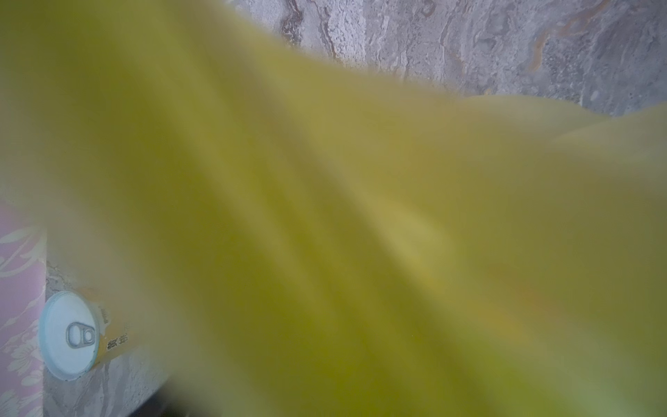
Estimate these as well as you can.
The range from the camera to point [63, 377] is 21.3 centimeters.
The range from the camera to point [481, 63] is 19.1 centimeters.
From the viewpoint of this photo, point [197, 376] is 7.0 centimeters away.
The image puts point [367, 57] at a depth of 21.3 centimeters.
